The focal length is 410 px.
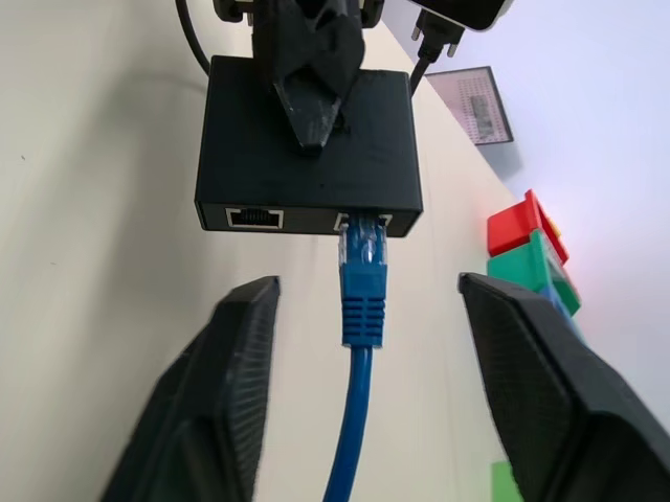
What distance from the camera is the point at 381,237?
0.423 ft

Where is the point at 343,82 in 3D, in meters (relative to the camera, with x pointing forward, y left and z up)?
(0.126, -0.004, 0.052)

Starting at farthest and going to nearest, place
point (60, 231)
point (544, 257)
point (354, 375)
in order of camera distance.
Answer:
point (544, 257)
point (60, 231)
point (354, 375)

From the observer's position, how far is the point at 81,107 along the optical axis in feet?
0.609

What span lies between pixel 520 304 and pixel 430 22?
0.502ft

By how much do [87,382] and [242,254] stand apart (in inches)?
3.89

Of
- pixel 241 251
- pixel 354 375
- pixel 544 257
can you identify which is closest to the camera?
pixel 354 375

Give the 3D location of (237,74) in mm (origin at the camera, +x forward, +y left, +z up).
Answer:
(136, 31, 59)

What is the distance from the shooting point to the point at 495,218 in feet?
2.125

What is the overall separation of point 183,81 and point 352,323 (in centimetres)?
19.7

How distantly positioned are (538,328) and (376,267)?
0.195ft

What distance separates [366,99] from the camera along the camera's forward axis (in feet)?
0.461

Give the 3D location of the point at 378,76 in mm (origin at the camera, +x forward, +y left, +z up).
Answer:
(146, -17, 62)

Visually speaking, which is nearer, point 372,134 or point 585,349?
point 585,349

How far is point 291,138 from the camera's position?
127mm

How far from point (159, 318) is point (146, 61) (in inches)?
5.76

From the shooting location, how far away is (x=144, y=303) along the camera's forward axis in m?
0.172

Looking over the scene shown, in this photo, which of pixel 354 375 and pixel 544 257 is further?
pixel 544 257

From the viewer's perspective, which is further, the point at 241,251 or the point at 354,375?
the point at 241,251

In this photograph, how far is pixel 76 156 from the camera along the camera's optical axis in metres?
0.175

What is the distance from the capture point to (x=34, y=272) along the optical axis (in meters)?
0.146

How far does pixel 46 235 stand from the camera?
153 millimetres
